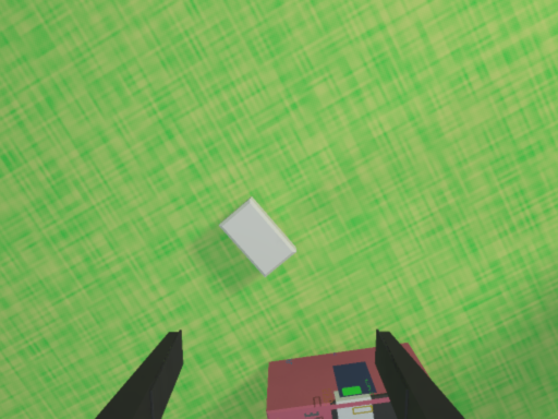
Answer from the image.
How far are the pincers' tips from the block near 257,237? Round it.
It measures 8cm.
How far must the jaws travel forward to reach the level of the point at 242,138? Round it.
The point at 242,138: 9cm.
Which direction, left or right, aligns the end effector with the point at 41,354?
Pretty sure it's left.
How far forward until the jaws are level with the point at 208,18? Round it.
That'd be 9cm.
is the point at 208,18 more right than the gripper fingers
no
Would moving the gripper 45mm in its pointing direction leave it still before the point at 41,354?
yes
